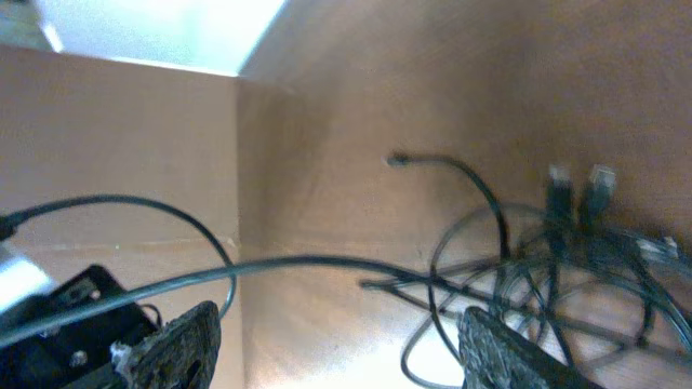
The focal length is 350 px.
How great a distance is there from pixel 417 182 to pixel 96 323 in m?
0.249

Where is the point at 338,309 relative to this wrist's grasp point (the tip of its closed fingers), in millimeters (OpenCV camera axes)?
(-5, 107, 335)

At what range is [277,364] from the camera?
0.634m

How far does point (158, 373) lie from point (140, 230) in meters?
0.823

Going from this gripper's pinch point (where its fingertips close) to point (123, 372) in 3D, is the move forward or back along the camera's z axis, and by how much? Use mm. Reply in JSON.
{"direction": "back", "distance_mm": 37}

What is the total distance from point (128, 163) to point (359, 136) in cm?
62.9

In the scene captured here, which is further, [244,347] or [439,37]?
[244,347]

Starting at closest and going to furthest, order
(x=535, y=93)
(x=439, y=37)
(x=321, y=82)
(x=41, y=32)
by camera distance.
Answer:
(x=535, y=93) < (x=439, y=37) < (x=321, y=82) < (x=41, y=32)

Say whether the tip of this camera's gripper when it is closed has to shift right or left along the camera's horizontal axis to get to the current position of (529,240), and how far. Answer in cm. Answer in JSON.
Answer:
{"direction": "right", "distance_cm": 11.5}

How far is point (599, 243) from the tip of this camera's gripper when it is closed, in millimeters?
160

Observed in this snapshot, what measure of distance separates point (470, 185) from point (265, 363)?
61.9 centimetres

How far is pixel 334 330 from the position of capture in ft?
1.439

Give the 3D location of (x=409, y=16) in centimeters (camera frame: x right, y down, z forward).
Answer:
(5.9, -15.7, 31.0)

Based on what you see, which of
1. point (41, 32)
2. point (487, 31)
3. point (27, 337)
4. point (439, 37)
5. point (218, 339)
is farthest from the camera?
point (41, 32)

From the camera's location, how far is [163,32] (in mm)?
674

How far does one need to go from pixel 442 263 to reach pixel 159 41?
0.718 meters

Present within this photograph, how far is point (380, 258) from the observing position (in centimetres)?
35.3

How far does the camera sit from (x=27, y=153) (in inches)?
27.43

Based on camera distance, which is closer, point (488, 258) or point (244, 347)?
point (488, 258)

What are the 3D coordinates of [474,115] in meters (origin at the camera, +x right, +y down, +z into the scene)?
(0.094, -0.056, 0.251)

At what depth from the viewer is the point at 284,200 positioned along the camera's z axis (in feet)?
1.940

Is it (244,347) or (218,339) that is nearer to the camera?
(218,339)

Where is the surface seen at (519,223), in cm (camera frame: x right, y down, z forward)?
(11.1, 1.9, 22.1)

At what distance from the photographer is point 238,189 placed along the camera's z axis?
876 millimetres

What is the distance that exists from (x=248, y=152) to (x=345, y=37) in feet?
1.478

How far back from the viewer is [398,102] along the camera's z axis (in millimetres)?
325

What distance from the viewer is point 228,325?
0.850 metres
